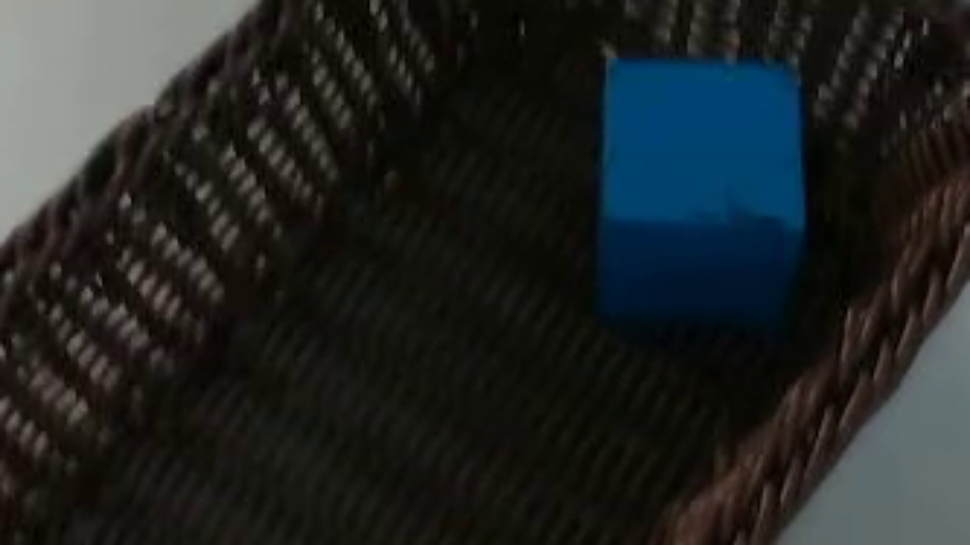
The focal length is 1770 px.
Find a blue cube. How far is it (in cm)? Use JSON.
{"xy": [703, 138], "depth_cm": 44.5}
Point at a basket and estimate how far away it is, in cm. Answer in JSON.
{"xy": [173, 511], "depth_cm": 45.9}
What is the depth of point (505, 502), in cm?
45.7
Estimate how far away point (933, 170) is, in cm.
47.0
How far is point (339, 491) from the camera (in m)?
0.460
